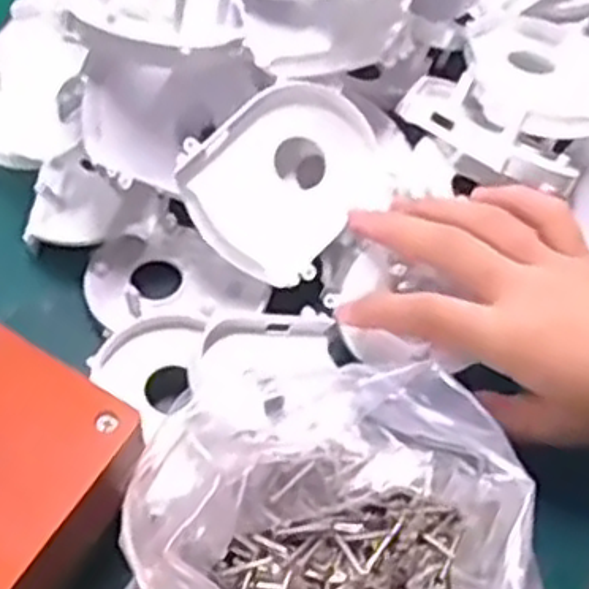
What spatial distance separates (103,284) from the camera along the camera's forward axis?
42.1cm

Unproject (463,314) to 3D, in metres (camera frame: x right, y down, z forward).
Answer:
(0.065, 0.008, 0.368)

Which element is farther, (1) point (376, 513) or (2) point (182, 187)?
(2) point (182, 187)

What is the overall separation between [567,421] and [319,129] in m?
0.163

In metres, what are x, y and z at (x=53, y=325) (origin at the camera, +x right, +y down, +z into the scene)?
(-0.108, 0.014, 0.416)

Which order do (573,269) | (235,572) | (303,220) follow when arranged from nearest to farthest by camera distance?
1. (235,572)
2. (573,269)
3. (303,220)

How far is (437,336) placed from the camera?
37.2 cm

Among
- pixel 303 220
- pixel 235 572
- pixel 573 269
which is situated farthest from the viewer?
pixel 303 220

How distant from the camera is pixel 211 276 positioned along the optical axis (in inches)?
16.66

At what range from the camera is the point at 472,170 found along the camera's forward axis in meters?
0.431

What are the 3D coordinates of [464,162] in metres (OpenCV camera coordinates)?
(0.075, -0.058, 0.431)

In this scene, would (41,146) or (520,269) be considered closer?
(520,269)

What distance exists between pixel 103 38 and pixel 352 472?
200mm

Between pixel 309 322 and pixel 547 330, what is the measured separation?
9.9cm

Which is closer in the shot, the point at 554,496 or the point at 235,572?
the point at 235,572

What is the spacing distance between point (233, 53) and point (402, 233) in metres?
0.104

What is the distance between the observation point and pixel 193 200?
1.310 ft

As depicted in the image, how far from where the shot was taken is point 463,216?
387mm

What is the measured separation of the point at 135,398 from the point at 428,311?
0.122 meters

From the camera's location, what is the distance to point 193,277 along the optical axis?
425mm

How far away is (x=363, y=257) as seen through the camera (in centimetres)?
40.4

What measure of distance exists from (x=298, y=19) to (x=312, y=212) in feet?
0.266

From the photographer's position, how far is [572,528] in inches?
15.36
